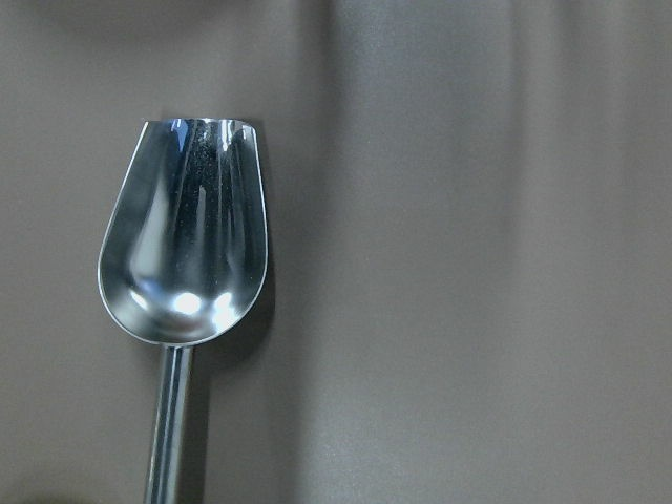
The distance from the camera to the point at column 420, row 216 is 31.6 centimeters.
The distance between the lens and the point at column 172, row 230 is 29.2 centimeters.
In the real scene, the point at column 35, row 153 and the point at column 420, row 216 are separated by 26.0 centimeters, point to point.
